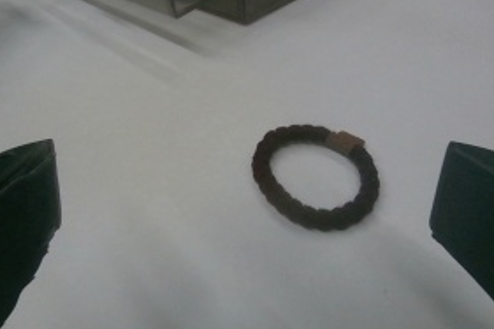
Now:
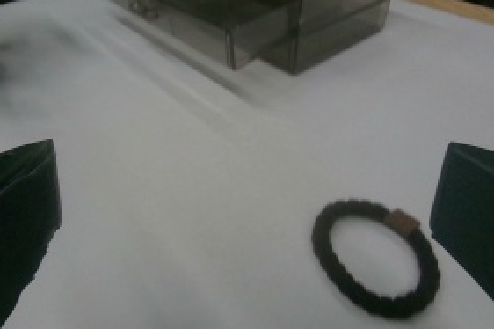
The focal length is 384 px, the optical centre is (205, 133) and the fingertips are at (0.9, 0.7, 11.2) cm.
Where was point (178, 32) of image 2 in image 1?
out of view
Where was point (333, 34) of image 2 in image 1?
out of view
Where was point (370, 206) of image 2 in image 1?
[312, 131]
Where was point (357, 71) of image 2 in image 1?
[310, 16]
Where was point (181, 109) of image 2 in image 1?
[130, 66]
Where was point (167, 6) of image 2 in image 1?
out of view
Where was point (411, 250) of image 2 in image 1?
[352, 166]
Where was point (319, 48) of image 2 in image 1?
out of view
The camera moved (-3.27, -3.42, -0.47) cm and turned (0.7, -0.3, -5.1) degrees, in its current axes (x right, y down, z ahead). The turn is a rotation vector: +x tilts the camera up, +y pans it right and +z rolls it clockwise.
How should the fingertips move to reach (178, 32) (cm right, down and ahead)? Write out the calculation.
In image 1: out of view, so can't triangulate
Depth by eye ≈ 31.8 cm
Right of the camera = (x − centre x) × depth ÷ focal length = (178 − 205) × 31.8 ÷ 384 = -2.2 cm
Down from the camera = (y − centre y) × depth ÷ focal length = (32 − 133) × 31.8 ÷ 384 = -8.4 cm
Offset = (right, down, depth) − fingertips = (-2.2, -8.4, 31.8) − (0.9, 0.7, 11.2) = (-3.1, -9.1, 20.6) cm
Between the fingers? no
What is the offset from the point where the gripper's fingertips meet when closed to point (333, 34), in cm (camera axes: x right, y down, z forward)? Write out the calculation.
In image 1: out of view, so can't triangulate
Depth by eye ≈ 33.3 cm
Right of the camera = (x − centre x) × depth ÷ focal length = (333 − 205) × 33.3 ÷ 384 = 11.1 cm
Down from the camera = (y − centre y) × depth ÷ focal length = (34 − 133) × 33.3 ÷ 384 = -8.6 cm
Offset = (right, down, depth) − fingertips = (11.1, -8.6, 33.3) − (0.9, 0.7, 11.2) = (10.2, -9.3, 22.1) cm
Between the fingers? no
